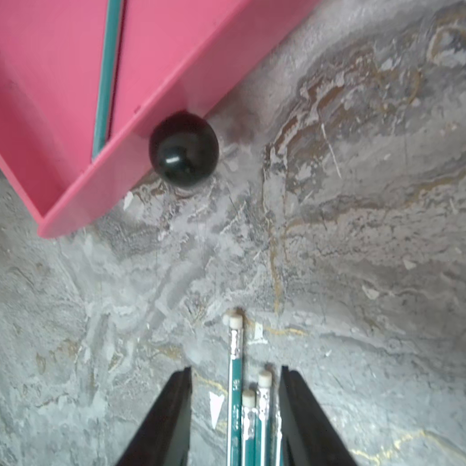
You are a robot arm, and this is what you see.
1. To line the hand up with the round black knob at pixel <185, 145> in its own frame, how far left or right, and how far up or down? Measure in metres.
left 0.023 metres, up 0.057 metres
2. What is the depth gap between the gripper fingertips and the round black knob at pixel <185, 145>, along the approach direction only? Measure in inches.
around 2.3 inches
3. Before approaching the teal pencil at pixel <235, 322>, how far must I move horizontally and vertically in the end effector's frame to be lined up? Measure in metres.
left 0.002 metres, down 0.033 metres
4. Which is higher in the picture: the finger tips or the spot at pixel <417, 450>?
the finger tips
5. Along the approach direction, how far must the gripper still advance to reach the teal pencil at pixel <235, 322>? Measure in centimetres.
around 5.9 centimetres
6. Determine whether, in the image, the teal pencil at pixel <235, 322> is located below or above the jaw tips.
above
